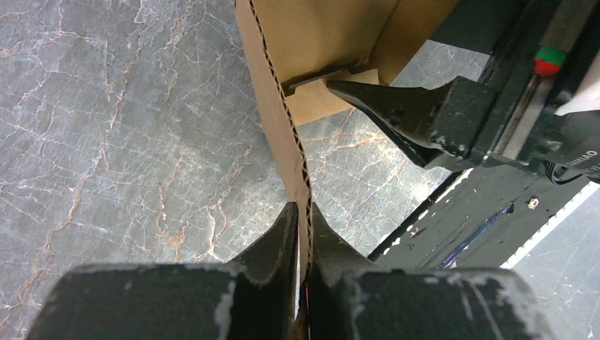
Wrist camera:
Question: Depth check: which is nearer the camera, the surface at (x=417, y=146) or the surface at (x=157, y=116)?
Answer: The surface at (x=417, y=146)

Question: Check the photo: how much farther is the surface at (x=392, y=203) than the surface at (x=111, y=246)?
Answer: 4.0 centimeters

Question: What's the distance to the surface at (x=26, y=211) from the camera position?
Answer: 20.3 centimeters

Question: camera to the surface at (x=140, y=108) distance pls
Answer: 19.9 centimeters

Question: How far off is the surface at (x=313, y=64) from whoever took this picture?
Answer: 18.8 centimeters

